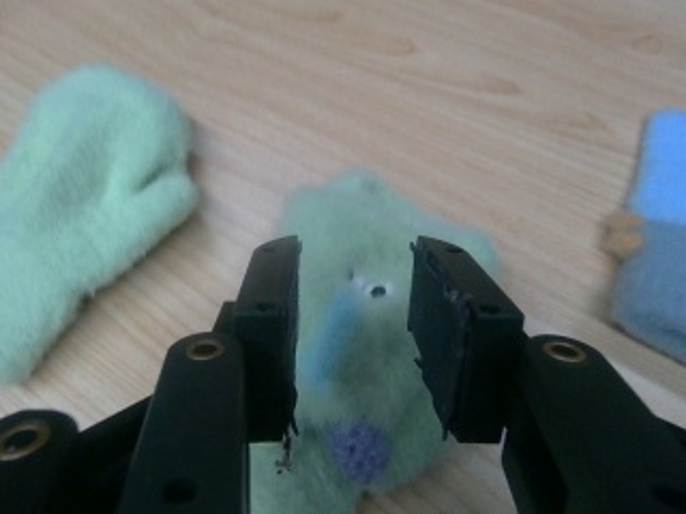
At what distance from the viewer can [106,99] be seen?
0.537 feet

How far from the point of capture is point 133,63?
0.21 meters

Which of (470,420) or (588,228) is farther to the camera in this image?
(588,228)

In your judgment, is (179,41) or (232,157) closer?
(232,157)

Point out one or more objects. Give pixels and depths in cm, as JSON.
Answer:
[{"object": "lighter green mitten", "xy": [54, 204], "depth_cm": 15.2}, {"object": "table", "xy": [457, 76], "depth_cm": 21.0}]

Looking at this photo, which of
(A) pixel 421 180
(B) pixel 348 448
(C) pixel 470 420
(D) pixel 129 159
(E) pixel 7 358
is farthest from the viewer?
(A) pixel 421 180

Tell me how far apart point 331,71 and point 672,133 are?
139 mm

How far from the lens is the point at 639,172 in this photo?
0.18m

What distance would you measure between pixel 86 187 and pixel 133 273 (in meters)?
0.03

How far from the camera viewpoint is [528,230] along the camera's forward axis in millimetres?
174

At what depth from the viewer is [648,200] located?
173mm

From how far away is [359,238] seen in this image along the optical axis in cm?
12.3

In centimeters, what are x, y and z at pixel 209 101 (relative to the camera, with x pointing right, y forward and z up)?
(-5.9, 20.0, 6.8)

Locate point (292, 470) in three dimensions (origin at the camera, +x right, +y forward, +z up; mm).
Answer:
(-12, 105, -48)

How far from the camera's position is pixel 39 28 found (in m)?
0.22

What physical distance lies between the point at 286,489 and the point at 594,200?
15.1 centimetres

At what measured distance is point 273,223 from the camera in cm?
17.3

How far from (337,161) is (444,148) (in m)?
0.04
